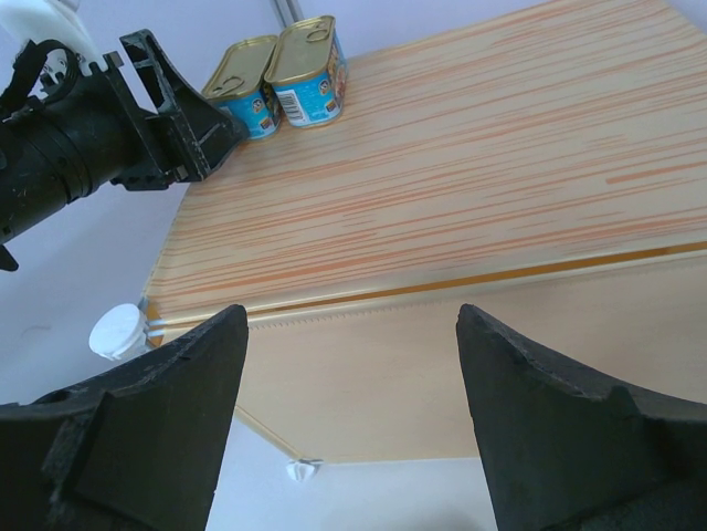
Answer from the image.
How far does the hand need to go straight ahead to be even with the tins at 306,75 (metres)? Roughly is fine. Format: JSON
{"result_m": 0.25}
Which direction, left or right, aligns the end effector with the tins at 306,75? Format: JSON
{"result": "left"}
